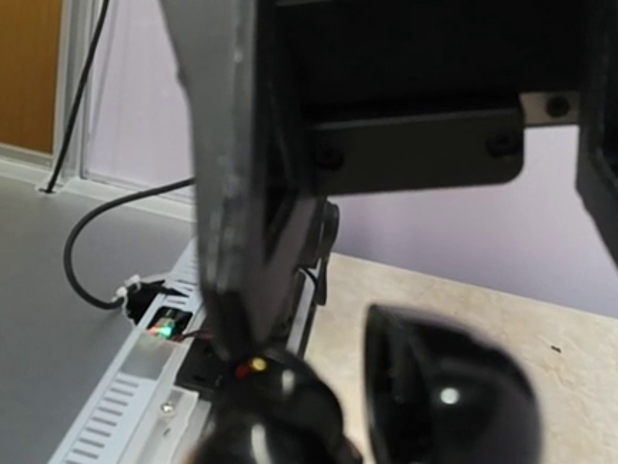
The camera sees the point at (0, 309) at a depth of 54.8 centimetres.
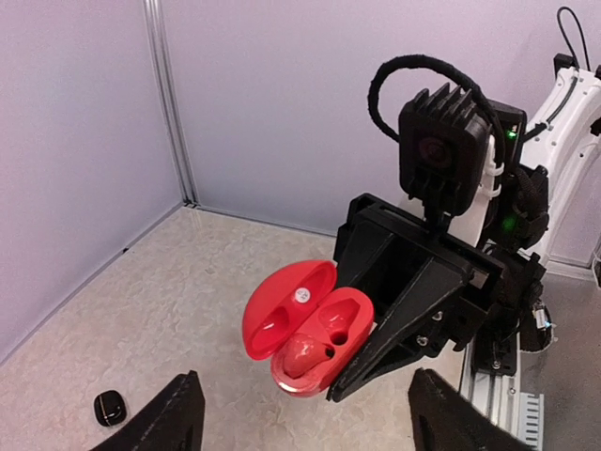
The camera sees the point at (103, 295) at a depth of 56.5 centimetres.
